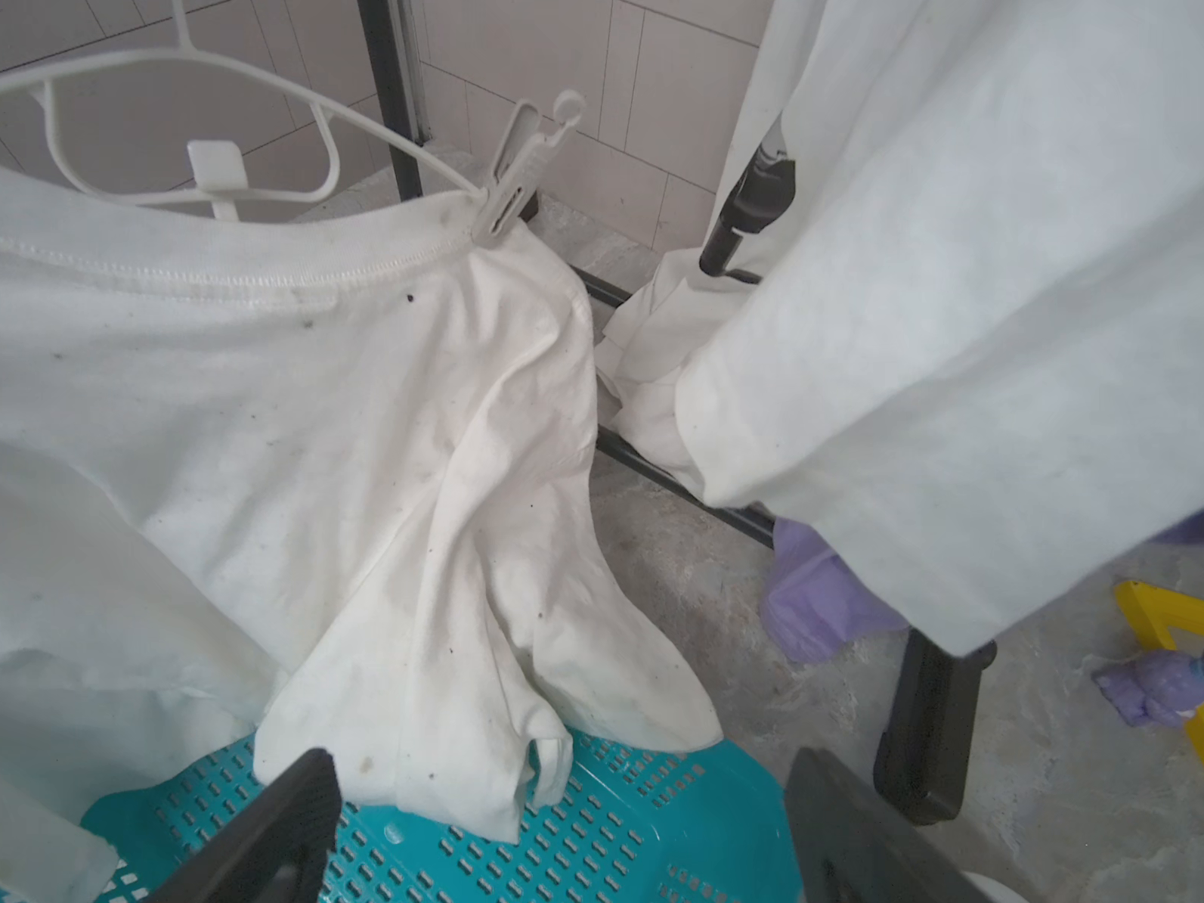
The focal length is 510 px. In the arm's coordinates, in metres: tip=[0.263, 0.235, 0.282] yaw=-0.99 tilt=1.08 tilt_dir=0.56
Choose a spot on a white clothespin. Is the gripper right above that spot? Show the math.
White clothespin: at (524, 153)
Where the gripper would land: (546, 835)
Gap right in the image ≈ -0.018 m
Gap up in the image ≈ 0.233 m
Image right, in the arm's axes = (cos(yaw), sin(yaw)) = (cos(-0.99), sin(-0.99)) = (0.549, -0.836)
Image up, in the arm's axes = (-sin(yaw), cos(yaw)) = (0.836, 0.549)
Move = gap right × image right + gap up × image up = -0.018 × (0.549, -0.836) + 0.233 × (0.836, 0.549) = (0.185, 0.143) m
Goal = tip + move = (0.263, 0.235) + (0.185, 0.143) = (0.448, 0.378) m
Distance to move = √(0.185² + 0.143²) = 0.234 m
Lined up (within 0.02 m)? 0.234 ≥ 0.02, so no
